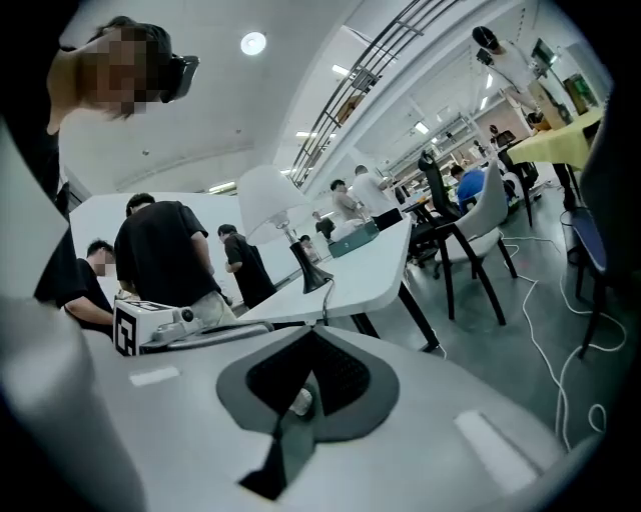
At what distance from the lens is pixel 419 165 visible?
4.504ft

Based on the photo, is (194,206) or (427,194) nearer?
(194,206)

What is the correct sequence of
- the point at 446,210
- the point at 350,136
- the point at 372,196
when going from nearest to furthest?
the point at 446,210 → the point at 372,196 → the point at 350,136

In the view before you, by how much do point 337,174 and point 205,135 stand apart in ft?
13.520

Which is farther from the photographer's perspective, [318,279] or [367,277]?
[318,279]

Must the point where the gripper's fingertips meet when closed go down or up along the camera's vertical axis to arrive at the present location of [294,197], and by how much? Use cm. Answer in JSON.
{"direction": "up", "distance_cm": 19.1}

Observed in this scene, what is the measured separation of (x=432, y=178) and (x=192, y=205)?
3216mm

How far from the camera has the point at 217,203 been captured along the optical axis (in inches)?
86.33

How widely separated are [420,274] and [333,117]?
382.7 cm

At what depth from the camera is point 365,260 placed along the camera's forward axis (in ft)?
1.249

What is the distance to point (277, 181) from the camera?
0.364 m

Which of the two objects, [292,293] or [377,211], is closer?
[292,293]

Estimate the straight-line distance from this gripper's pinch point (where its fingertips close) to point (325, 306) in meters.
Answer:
0.127

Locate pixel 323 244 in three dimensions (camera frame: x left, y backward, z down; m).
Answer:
(-0.033, -0.927, -0.059)

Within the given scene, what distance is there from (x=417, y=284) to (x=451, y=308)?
67.5 centimetres

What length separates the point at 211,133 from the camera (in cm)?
326.3

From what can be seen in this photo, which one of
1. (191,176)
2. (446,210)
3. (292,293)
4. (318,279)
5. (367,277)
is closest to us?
(367,277)

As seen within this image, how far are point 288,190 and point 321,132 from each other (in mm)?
4355

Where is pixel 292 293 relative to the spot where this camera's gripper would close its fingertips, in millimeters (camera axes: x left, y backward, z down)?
(81, -421, 87)

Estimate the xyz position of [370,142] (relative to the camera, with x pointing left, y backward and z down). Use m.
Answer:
(-1.182, -2.881, -2.523)

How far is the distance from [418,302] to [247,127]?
6043mm

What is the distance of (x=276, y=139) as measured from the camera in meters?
4.352

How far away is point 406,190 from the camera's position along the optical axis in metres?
3.041

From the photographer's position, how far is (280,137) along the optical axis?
4.272 metres

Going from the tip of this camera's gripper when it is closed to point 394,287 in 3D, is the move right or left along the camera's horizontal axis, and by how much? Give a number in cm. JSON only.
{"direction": "right", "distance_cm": 10.0}

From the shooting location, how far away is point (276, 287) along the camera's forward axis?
1751 millimetres

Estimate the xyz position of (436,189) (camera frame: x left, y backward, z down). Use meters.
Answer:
(-1.189, -1.233, -0.650)
